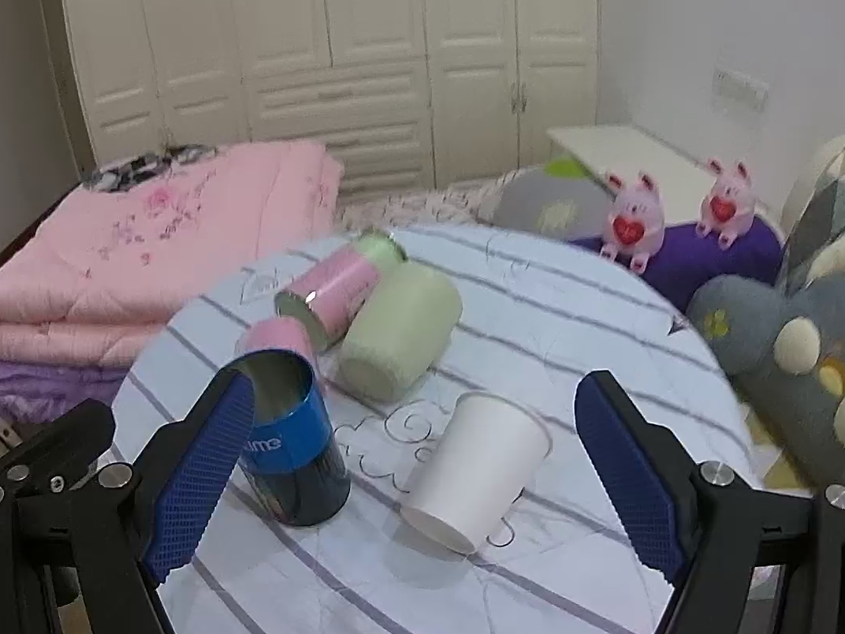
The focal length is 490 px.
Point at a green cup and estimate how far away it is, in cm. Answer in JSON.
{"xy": [410, 315], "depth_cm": 38.5}
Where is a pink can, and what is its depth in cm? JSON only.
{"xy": [278, 333], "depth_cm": 37.3}
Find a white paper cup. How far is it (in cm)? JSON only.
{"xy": [493, 444], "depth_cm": 26.6}
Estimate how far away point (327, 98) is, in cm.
197.6
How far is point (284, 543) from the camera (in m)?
0.267
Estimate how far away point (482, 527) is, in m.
0.240
